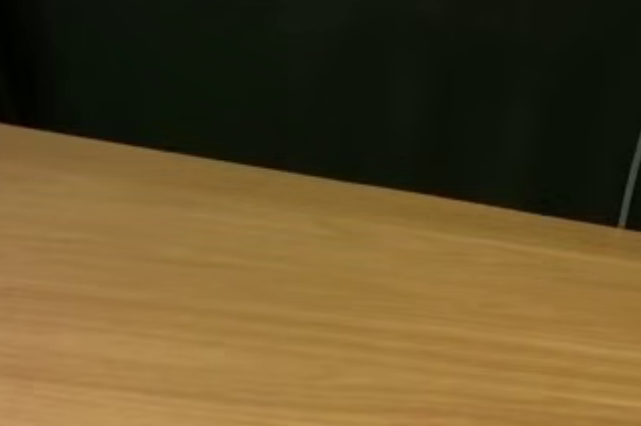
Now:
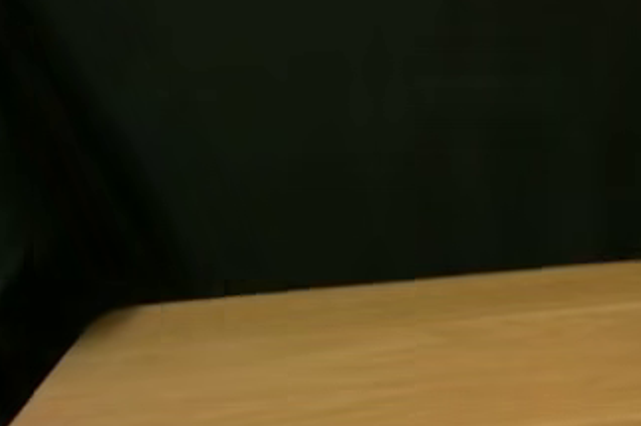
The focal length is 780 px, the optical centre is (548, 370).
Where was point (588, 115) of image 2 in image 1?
[546, 55]
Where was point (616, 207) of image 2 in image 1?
[551, 164]
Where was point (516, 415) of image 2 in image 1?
[402, 312]
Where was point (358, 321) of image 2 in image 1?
[239, 194]
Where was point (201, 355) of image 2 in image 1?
[35, 178]
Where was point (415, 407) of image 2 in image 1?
[285, 280]
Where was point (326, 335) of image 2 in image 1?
[198, 196]
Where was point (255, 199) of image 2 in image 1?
[154, 41]
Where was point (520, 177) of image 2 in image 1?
[459, 102]
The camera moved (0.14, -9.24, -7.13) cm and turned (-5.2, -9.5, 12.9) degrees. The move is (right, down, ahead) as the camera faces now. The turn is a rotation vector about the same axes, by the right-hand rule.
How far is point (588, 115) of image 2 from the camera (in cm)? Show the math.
In image 1: (546, 55)
Lens distortion: small
With the camera's turn undone = (546, 55) rotated by (5.2, 9.5, -12.9) degrees = (596, -38)
Parallax in y = -38 − 115 = -153 px
Pixels from centre = -38 − 370 = -408 px
Depth = (focal length × move down − pixels from centre × move ahead) ÷ parallax = (780 × (-9.24) − (-408) × (-7.13)) ÷ (-153) = (-7207.2 − 2909.04) ÷ (-153) = -10116.24 ÷ (-153) = 66.1 cm
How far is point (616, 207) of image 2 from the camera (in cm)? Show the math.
In image 1: (551, 164)
Lens distortion: small
With the camera's turn undone = (551, 164) rotated by (5.2, 9.5, -12.9) degrees = (626, 74)
Parallax in y = 74 − 207 = -133 px
Pixels from centre = 74 − 370 = -296 px
Depth = (focal length × move down − pixels from centre × move ahead) ÷ parallax = (780 × (-9.24) − (-296) × (-7.13)) ÷ (-133) = (-7207.2 − 2110.48) ÷ (-133) = -9317.68 ÷ (-133) = 70.1 cm
